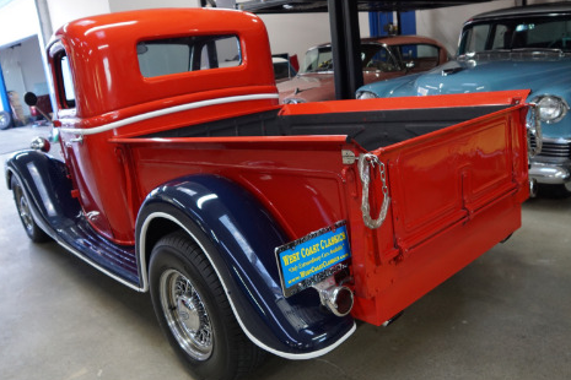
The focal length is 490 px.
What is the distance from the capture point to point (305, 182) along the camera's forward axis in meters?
1.83

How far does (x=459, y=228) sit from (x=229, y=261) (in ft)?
3.35

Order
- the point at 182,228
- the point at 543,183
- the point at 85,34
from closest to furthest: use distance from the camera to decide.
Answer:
the point at 182,228
the point at 85,34
the point at 543,183

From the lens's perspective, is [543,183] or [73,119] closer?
[73,119]

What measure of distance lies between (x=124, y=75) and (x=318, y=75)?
4.67 m

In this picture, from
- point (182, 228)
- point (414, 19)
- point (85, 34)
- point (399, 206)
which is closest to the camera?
point (399, 206)

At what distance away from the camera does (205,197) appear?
2036 mm

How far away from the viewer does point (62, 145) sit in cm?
347

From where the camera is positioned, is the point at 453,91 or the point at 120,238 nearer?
the point at 120,238

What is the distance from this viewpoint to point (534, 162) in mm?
3845

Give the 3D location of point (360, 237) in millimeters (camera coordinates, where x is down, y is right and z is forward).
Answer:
(161, 255, 1672)

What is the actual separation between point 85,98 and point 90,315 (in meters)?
1.33

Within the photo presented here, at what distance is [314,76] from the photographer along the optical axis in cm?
720

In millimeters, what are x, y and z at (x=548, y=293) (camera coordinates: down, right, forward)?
(595, 1506, 2782)

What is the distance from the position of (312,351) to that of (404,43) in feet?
21.0

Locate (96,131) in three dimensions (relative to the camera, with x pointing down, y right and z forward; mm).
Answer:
(-333, -1079, 2860)

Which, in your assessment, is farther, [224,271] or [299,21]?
[299,21]

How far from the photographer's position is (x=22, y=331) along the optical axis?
3.01m

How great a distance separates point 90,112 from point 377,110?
1.64m

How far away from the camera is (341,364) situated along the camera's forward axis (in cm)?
234

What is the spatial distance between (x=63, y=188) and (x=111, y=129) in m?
1.17

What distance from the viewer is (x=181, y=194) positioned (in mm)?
2110

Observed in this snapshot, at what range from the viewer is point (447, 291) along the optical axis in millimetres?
2922
